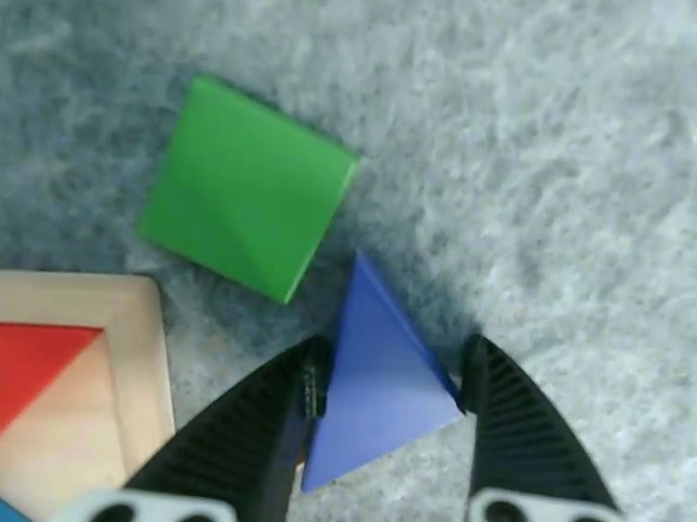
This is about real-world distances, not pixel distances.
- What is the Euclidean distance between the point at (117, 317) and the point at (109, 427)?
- about 3.3 cm
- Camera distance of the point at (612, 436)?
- about 12.4 cm
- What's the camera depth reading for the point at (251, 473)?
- about 8.3 cm
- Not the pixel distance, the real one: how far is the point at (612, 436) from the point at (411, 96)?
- about 9.7 cm
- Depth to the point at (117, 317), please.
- about 11.1 cm
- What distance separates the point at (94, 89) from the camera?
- about 10.3 cm
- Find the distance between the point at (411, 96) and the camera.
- about 10.0 cm
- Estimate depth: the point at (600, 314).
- about 11.4 cm
